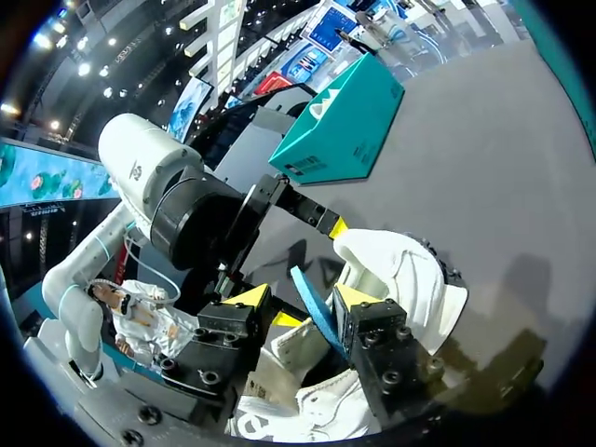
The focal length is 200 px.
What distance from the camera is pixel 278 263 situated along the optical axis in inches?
19.99

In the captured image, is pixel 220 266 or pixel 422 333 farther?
pixel 220 266

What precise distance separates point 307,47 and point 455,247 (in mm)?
7585

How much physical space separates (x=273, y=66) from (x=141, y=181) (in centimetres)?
727.4

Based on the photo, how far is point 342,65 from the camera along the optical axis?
4.726 m

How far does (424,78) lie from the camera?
33.3 centimetres

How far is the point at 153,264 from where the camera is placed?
2.027 metres

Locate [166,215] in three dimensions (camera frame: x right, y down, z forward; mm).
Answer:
(-86, 1, 104)

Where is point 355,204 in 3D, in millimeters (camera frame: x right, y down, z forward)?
(98, -19, 356)

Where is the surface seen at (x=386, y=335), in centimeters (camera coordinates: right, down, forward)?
(3.5, 5.0, 6.5)

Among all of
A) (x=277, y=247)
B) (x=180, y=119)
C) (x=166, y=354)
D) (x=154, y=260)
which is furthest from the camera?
(x=180, y=119)

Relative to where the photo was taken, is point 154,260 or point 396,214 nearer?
point 396,214

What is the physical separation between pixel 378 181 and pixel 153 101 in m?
6.402

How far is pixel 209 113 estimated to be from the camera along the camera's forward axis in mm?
4975

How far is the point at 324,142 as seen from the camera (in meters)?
0.329

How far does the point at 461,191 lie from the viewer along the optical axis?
17.4 centimetres

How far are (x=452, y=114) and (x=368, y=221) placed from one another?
24.0cm

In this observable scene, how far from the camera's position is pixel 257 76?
530.4cm

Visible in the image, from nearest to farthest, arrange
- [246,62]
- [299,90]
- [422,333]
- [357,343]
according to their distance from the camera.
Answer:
[357,343], [422,333], [299,90], [246,62]

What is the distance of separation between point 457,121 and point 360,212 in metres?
0.233

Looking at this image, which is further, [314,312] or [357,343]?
[314,312]

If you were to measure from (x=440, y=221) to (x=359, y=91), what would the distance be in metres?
0.301

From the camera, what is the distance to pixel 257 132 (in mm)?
2419
